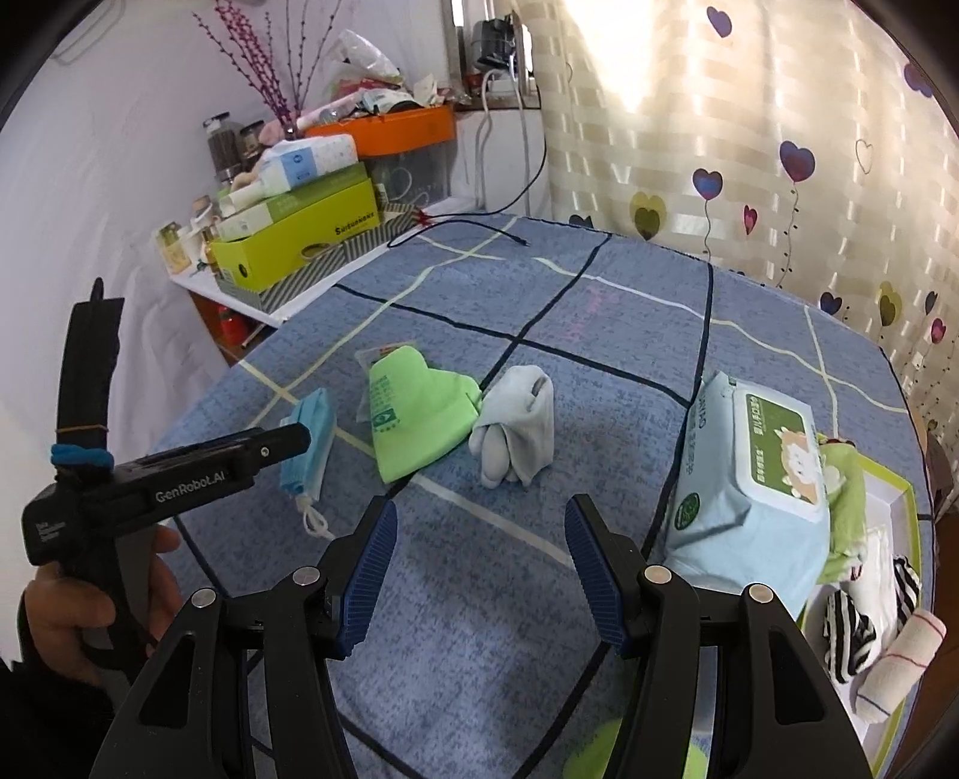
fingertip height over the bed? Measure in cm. 9.3 cm
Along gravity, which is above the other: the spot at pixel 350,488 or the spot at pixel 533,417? the spot at pixel 533,417
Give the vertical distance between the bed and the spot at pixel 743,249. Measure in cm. 2.3 cm
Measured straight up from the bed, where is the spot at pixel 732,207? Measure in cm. 8.7 cm
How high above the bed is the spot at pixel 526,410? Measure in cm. 4.3 cm
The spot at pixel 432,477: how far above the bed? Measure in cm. 0.0 cm
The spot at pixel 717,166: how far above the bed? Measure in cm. 14.5 cm
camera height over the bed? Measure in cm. 21.4 cm
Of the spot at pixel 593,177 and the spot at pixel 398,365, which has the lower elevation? the spot at pixel 398,365
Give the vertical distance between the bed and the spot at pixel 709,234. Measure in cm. 3.8 cm
